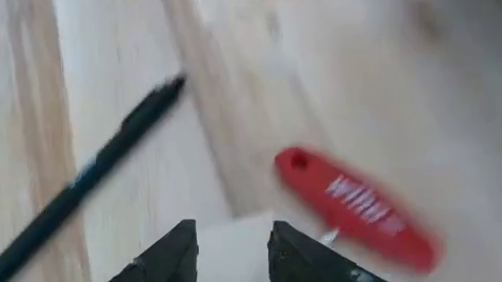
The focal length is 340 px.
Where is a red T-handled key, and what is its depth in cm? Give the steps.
Position in the image: (352, 203)
Edges: (277, 157), (437, 260)
Apparent span = √((437 - 277)² + (260 - 157)²) = 190 px
Real span ≈ 8.0 cm
Distance = focal length × real span / apparent span = 340 × 8.0 / 190 = 14.3 cm
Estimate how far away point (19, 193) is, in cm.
17.2
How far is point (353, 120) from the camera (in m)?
0.17
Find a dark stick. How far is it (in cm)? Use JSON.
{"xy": [160, 99], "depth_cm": 17.9}
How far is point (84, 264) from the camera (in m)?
0.15
